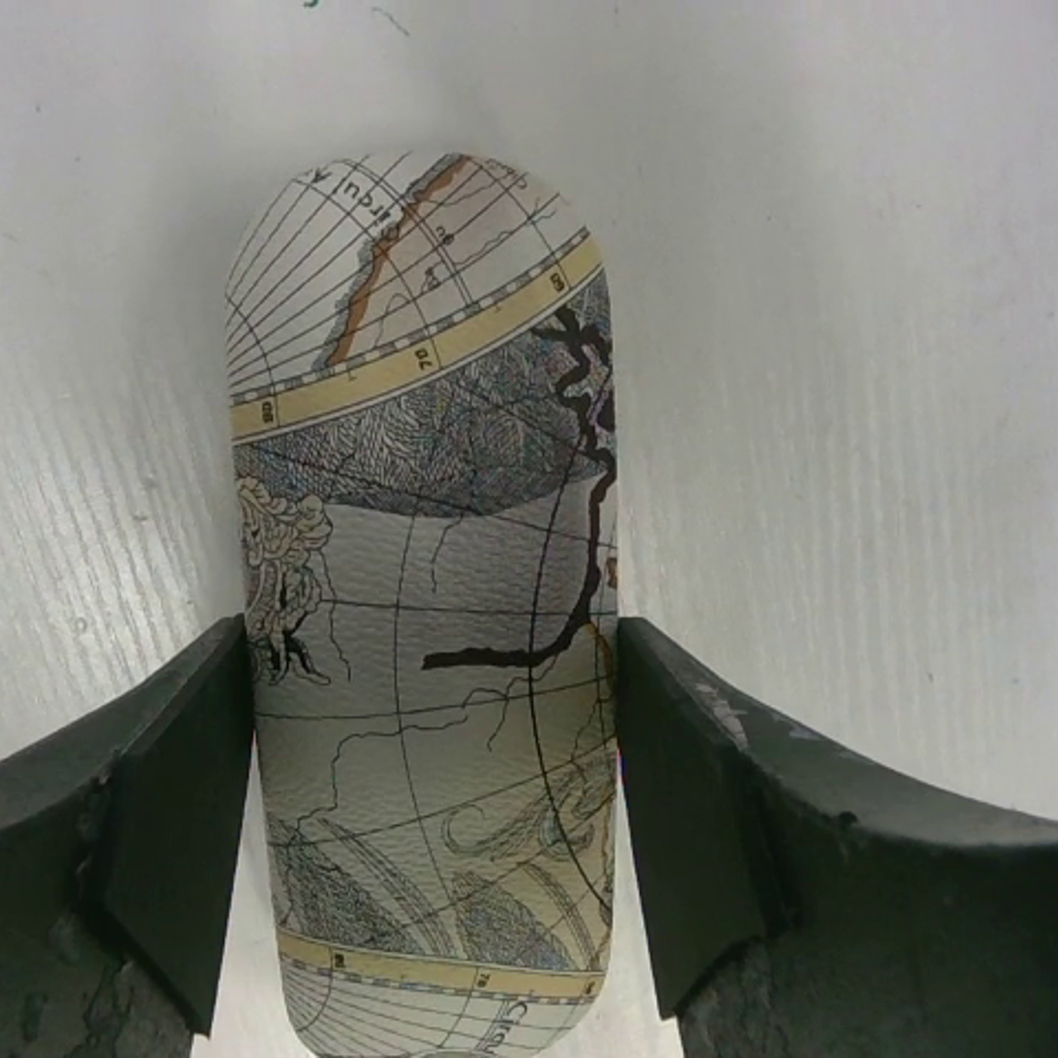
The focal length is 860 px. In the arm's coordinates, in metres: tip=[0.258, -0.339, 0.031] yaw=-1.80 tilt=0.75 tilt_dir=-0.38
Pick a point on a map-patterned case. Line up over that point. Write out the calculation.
Map-patterned case: pixel (419, 342)
Going straight down, the gripper lands at: (436, 638)
Gap right in the picture ≈ -0.005 m
Gap up in the picture ≈ 0.049 m
Picture right, in the arm's axes = (cos(yaw), sin(yaw)) = (cos(-1.80), sin(-1.80)) = (-0.227, -0.974)
Picture up, in the arm's axes = (-sin(yaw), cos(yaw)) = (0.974, -0.227)
Move = gap right × picture right + gap up × picture up = -0.005 × (-0.227, -0.974) + 0.049 × (0.974, -0.227) = (0.049, -0.006) m
Goal = tip + move = (0.258, -0.339) + (0.049, -0.006) = (0.307, -0.345) m
Length of the move = √(0.049² + (-0.006)²) = 0.049 m
Lined up before moving (within 0.02 m)? 0.049 ≥ 0.02, so no
